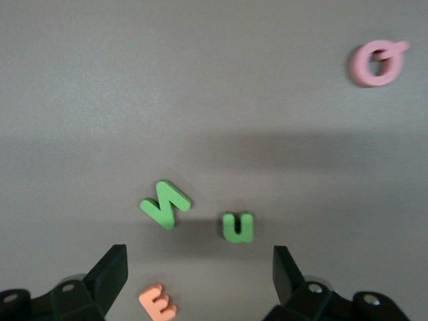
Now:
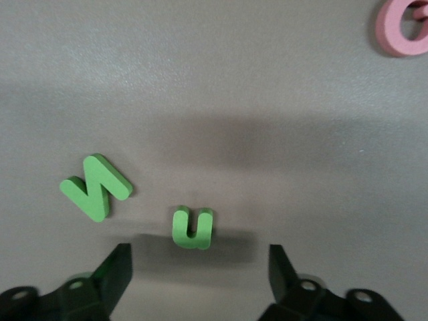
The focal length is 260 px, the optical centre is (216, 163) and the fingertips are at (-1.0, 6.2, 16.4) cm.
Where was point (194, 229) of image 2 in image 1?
[240, 227]
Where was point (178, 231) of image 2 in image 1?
[228, 231]
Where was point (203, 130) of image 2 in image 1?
[237, 152]
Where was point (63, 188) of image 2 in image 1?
[143, 206]
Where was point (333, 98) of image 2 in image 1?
[328, 119]
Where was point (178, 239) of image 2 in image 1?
[229, 236]
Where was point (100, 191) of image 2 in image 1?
[169, 206]
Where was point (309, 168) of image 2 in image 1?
[319, 172]
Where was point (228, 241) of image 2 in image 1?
[265, 235]
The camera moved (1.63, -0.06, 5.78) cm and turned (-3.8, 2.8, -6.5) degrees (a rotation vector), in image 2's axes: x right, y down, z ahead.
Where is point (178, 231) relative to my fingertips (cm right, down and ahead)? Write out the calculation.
In image 1: (228, 231)
Lens distortion: small
Corrected for the turn = (228, 231) rotated by (3.8, -2.8, 6.5) degrees = (209, 213)
Shift in x = 209 − 178 = 31 px
Pixels from centre = 209 − 216 = -7 px
Depth = (focal length × move right − pixels from centre × move ahead) ÷ shift = (260 × 1.63 − (-7) × 5.78) ÷ 31 = (423.8 − (-40.46)) ÷ 31 = 464.26 ÷ 31 = 15.0 cm
Right of the camera = (x − centre x) × depth ÷ focal length = (178 − 216) × 15.0 ÷ 260 = -2.2 cm
Down from the camera = (y − centre y) × depth ÷ focal length = (231 − 163) × 15.0 ÷ 260 = 3.9 cm
From the fingertips = (right, down, depth) − fingertips = (-2.2, 3.9, 15.0) − (-1.0, 6.2, 16.4) = (-1.2, -2.3, -1.4) cm
Is that point where the fingertips would close? no
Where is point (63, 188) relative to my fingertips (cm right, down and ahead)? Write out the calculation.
In image 1: (143, 206)
Lens distortion: small
Corrected for the turn = (143, 206) rotated by (3.8, -2.8, 6.5) degrees = (126, 180)
Shift in x = 126 − 63 = 63 px
Pixels from centre = 126 − 216 = -90 px
Depth = (focal length × move right − pixels from centre × move ahead) ÷ shift = (260 × 1.63 − (-90) × 5.78) ÷ 63 = (423.8 − (-520.2)) ÷ 63 = 944 ÷ 63 = 15.0 cm
Right of the camera = (x − centre x) × depth ÷ focal length = (63 − 216) × 15.0 ÷ 260 = -8.8 cm
Down from the camera = (y − centre y) × depth ÷ focal length = (188 − 163) × 15.0 ÷ 260 = 1.4 cm
From the fingertips = (right, down, depth) − fingertips = (-8.8, 1.4, 15.0) − (-1.0, 6.2, 16.4) = (-7.8, -4.8, -1.4) cm
Is that point where the fingertips would close? no
